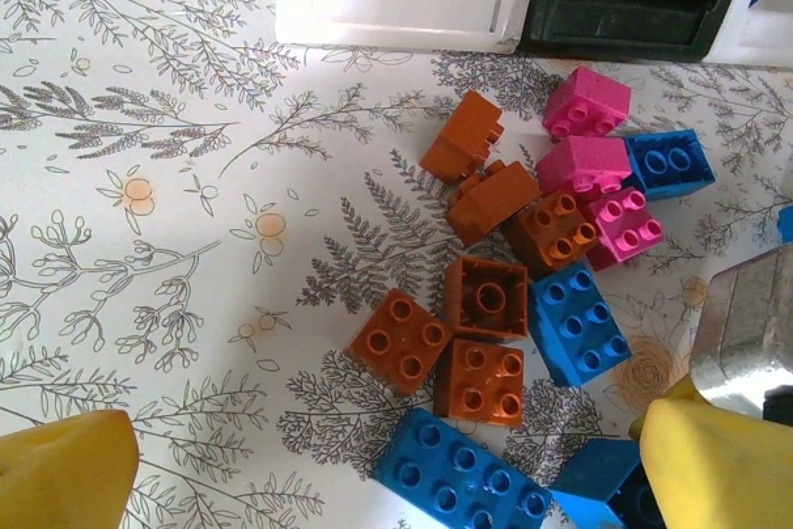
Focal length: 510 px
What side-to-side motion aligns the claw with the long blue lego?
Should be 3.2 centimeters right.
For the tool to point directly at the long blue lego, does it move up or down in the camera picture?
Down, in the camera frame.
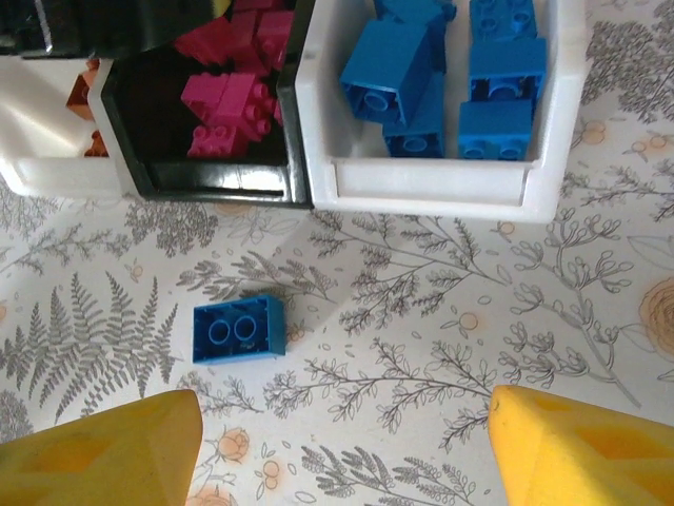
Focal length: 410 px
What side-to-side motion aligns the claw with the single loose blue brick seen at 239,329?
Should be 5.6 centimeters left.
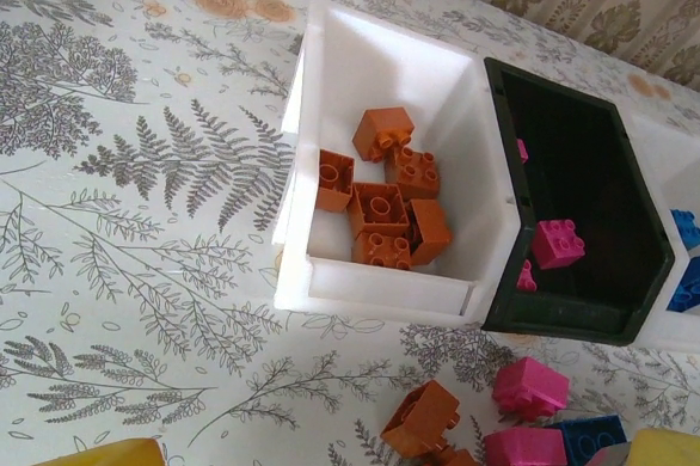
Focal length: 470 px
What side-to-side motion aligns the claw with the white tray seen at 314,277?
Should be 3.8 centimeters left.
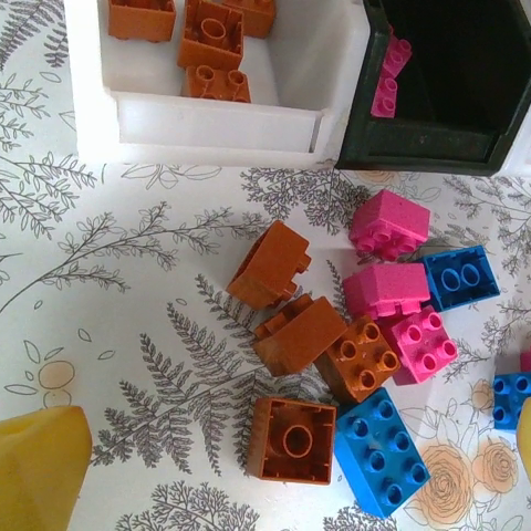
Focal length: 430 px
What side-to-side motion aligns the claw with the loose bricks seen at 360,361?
Should be 2.9 centimeters right.
